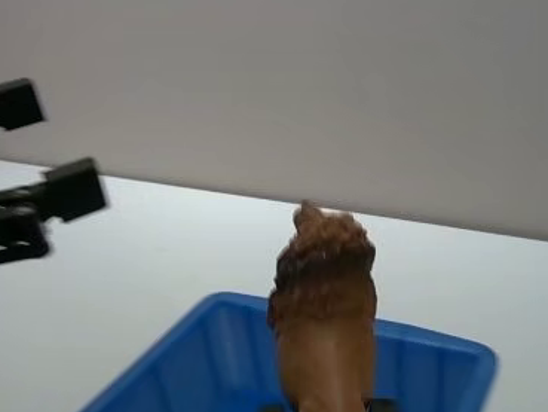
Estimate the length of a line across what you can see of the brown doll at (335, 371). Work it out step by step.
Actual span ≈ 2.7 cm
Edge pixels: (280, 371), (375, 372)
Span in pixels = √((375 − 280)² + (372 − 371)²) = 95 px
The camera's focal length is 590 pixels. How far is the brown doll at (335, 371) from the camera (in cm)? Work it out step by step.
Depth = focal length × actual span / span in pixels = 590 × 2.7 / 95 = 16.8 cm
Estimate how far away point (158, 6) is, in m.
0.598
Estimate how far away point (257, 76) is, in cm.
58.6
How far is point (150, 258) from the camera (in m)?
0.561
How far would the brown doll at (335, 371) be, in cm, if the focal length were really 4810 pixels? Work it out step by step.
Depth = focal length × actual span / span in pixels = 4810 × 2.7 / 95 = 136.7 cm
